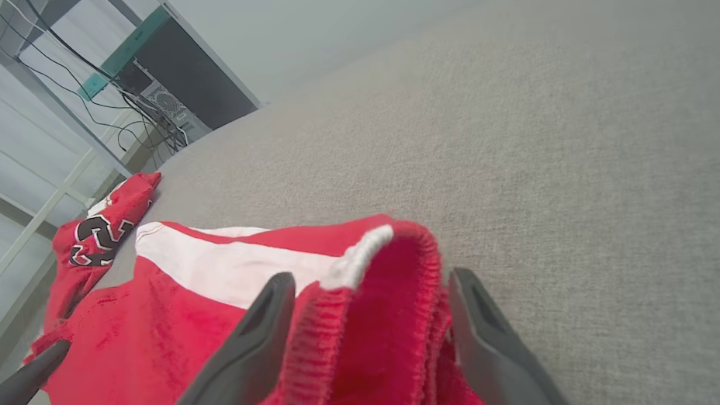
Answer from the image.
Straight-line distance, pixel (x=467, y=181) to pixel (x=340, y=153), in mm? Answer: 115mm.
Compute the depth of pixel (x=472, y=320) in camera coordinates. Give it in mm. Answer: 82mm.
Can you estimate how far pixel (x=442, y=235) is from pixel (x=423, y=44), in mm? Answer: 222mm.
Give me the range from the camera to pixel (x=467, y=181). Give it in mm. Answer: 186mm.
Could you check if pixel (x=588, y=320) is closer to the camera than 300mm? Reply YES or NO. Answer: YES.
